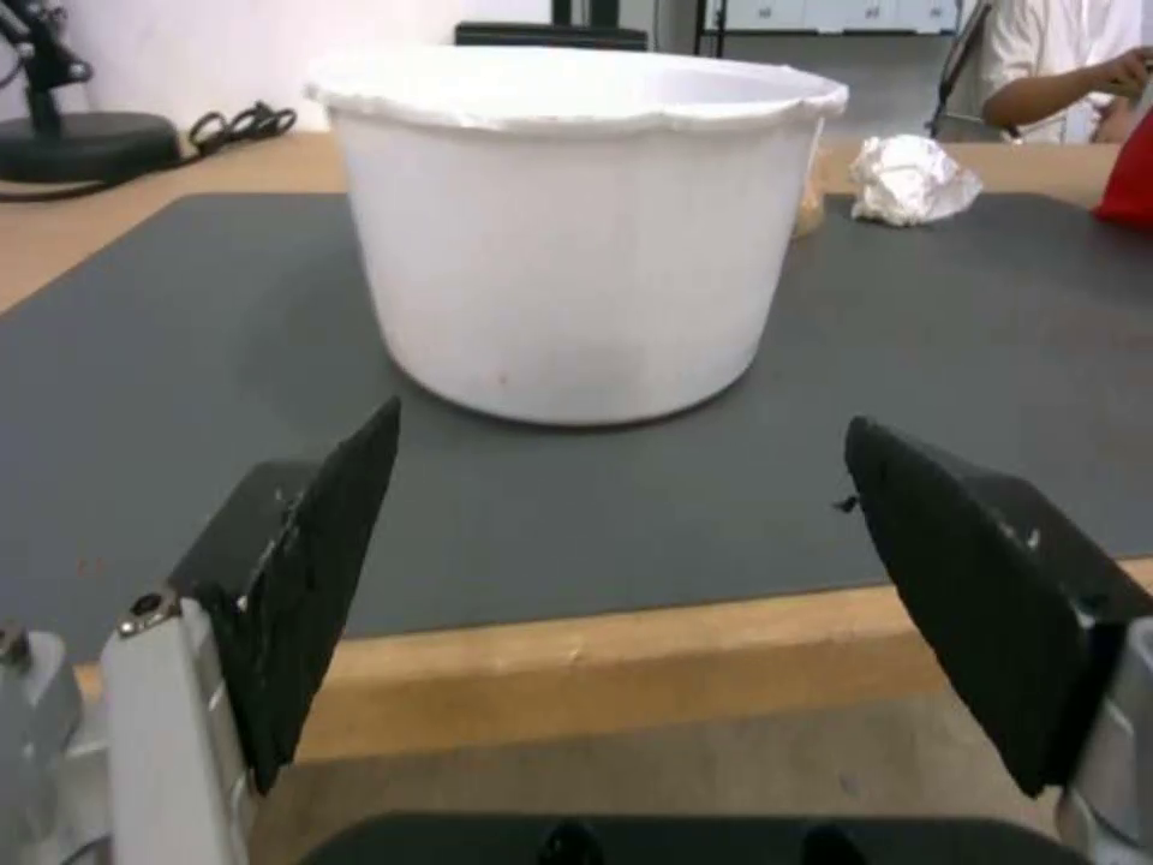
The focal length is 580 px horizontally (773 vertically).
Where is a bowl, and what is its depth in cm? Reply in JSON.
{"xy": [577, 230], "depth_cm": 18.3}
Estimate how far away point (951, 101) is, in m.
2.015
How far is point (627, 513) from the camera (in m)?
0.193
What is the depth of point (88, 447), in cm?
20.5
